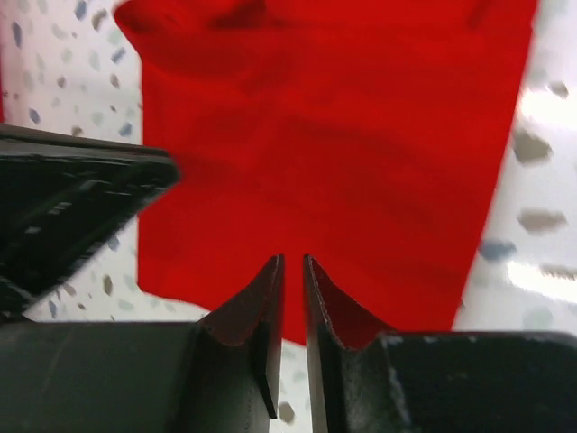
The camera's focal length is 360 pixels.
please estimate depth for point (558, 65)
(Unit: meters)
About 0.168 meters
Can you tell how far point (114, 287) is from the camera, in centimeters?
About 33.3 centimeters
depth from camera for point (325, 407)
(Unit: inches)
About 2.5 inches
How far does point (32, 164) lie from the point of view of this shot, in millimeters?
About 130 millimeters
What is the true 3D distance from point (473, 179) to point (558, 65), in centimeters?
About 6.4 centimeters
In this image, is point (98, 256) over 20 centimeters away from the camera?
Yes
